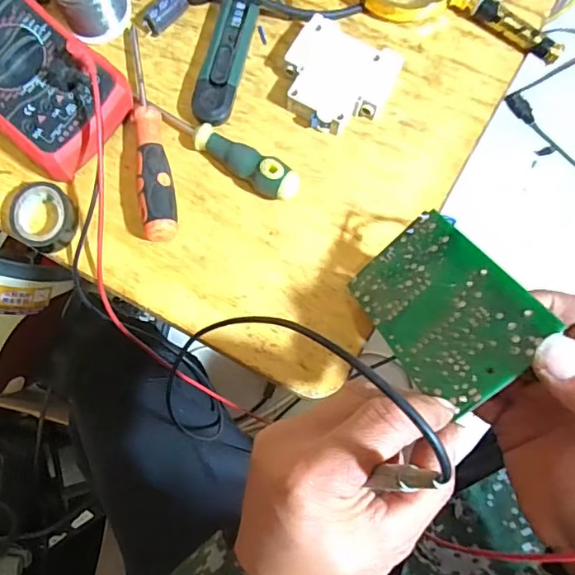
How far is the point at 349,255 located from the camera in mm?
372

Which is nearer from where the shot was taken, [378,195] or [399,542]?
[399,542]

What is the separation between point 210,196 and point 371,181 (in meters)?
0.12

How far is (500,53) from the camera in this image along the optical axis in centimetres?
41.4

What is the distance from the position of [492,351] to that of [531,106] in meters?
0.89

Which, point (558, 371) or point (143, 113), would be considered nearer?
point (558, 371)

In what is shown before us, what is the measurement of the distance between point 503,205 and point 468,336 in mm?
787

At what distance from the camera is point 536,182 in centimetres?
98.7

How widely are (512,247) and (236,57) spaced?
754 millimetres

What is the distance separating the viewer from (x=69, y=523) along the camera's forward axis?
61.3 centimetres

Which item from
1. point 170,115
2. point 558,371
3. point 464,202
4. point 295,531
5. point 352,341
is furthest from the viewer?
point 464,202

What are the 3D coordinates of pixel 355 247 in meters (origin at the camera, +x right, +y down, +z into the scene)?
(0.046, -0.026, 0.374)

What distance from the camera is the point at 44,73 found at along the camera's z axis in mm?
354

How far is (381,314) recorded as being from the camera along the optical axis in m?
0.32

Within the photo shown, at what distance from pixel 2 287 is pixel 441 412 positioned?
61.3 cm

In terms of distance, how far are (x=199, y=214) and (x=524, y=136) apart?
0.80m

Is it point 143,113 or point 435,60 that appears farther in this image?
point 435,60

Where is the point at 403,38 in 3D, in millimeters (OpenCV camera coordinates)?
(83, -182, 415)

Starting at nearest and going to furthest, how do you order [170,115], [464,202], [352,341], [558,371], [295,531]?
[295,531] → [558,371] → [352,341] → [170,115] → [464,202]

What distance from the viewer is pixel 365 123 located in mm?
396

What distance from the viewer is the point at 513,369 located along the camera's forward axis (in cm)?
24.8

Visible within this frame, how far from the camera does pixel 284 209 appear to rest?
378 mm

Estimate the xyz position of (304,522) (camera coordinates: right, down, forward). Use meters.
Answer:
(0.007, 0.099, 0.205)
